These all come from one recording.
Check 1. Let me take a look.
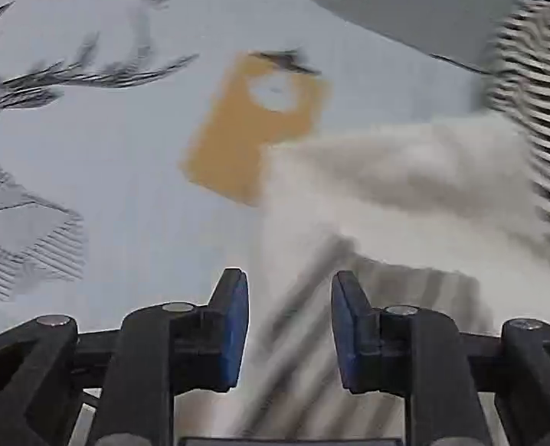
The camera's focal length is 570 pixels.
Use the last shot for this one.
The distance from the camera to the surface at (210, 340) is 10.2 centimetres.
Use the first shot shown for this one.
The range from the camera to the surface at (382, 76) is 38.8 centimetres.
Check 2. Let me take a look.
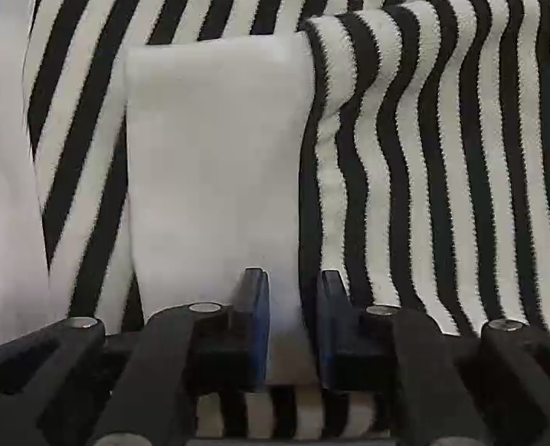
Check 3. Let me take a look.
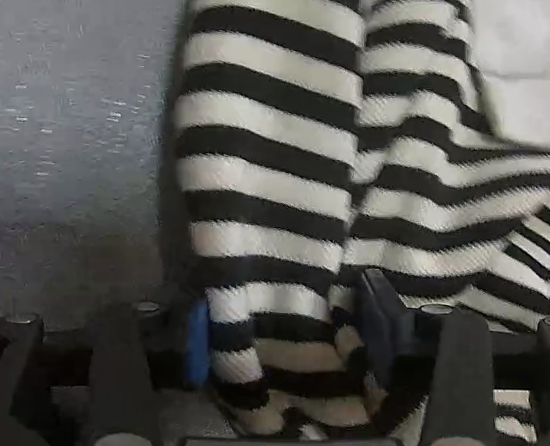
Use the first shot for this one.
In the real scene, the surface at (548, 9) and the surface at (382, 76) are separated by 19.8 centimetres, point to point.
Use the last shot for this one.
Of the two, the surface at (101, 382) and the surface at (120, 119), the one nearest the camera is the surface at (101, 382).
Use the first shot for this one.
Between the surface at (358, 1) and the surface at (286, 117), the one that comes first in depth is the surface at (286, 117).
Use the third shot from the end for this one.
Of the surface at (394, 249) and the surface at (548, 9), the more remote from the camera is the surface at (548, 9).
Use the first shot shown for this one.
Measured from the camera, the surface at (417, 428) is 6.7 centimetres away.
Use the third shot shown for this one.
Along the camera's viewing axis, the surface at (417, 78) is 16.6 centimetres out.
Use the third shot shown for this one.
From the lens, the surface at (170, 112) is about 16.9 centimetres away.
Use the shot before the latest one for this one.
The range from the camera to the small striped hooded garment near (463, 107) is 18.1 centimetres.
